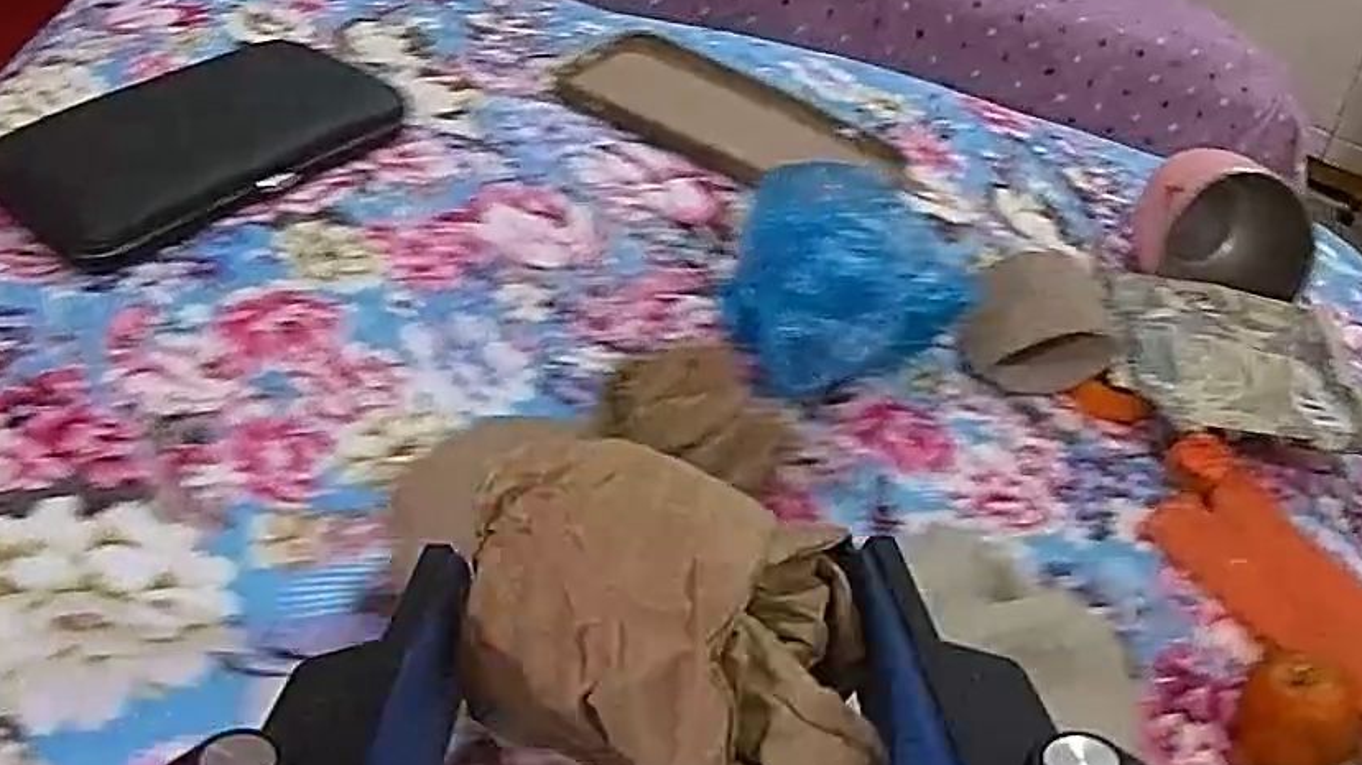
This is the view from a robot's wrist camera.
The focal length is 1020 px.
gripper opening for the blue plastic bag located at (841,287):
62 mm
lens-to-blue plastic bag located at (841,287) distance:
261 mm
